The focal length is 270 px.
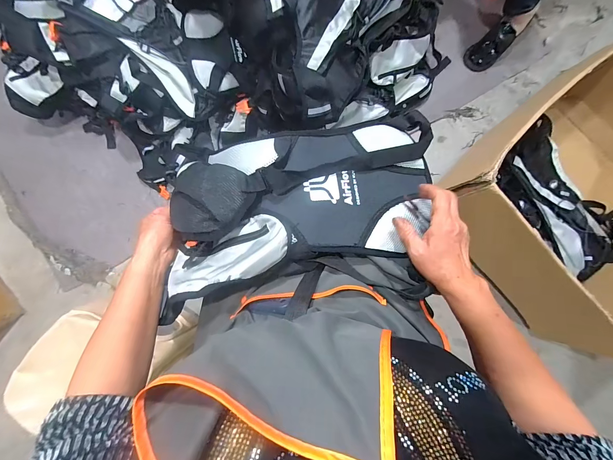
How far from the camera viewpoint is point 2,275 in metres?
0.841

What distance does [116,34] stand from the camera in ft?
2.273

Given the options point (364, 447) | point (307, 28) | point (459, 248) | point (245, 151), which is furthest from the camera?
point (307, 28)

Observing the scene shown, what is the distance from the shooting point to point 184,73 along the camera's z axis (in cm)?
75.1

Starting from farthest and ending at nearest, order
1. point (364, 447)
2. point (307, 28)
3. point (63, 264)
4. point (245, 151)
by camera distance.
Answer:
point (63, 264) > point (307, 28) > point (245, 151) > point (364, 447)

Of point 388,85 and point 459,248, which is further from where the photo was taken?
point 388,85

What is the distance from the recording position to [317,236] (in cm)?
37.4

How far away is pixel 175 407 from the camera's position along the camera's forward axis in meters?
0.172

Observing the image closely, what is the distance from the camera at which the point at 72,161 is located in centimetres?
87.4

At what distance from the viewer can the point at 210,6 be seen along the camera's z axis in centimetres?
71.3

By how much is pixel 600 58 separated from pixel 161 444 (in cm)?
108.5

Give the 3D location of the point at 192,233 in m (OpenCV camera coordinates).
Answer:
(-0.155, 0.005, 0.367)

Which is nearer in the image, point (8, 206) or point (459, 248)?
point (459, 248)

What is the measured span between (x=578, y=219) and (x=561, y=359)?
1.417 ft

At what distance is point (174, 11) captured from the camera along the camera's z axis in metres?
0.719

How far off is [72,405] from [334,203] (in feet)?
1.224

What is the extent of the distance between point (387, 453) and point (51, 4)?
4.226ft

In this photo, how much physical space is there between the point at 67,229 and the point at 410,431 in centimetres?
107.2

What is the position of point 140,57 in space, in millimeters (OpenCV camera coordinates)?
(-442, -462, 717)

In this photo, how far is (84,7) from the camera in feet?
2.237

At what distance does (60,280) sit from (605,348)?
4.877 ft

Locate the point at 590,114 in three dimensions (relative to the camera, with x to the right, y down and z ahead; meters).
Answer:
(0.998, -0.407, 0.943)

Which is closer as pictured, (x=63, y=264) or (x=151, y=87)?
(x=151, y=87)
